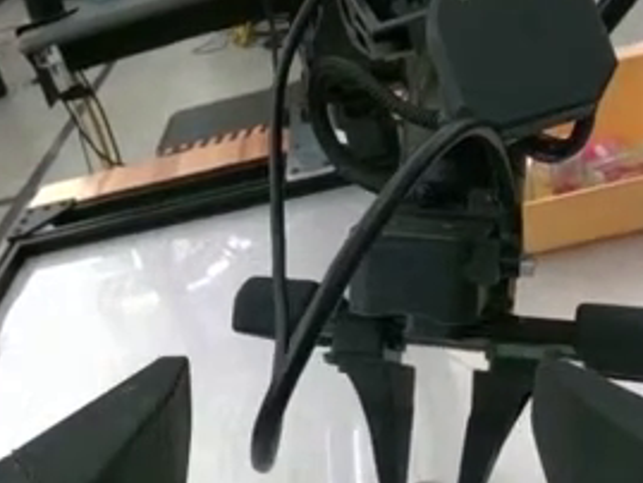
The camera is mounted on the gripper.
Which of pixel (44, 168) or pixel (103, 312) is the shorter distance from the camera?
pixel (103, 312)
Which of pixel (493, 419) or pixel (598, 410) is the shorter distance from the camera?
pixel (598, 410)
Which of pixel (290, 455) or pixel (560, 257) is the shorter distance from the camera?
pixel (290, 455)
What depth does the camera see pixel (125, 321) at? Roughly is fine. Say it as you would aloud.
six hundred thirty-four millimetres
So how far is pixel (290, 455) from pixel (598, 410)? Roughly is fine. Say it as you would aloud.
three hundred ninety-seven millimetres
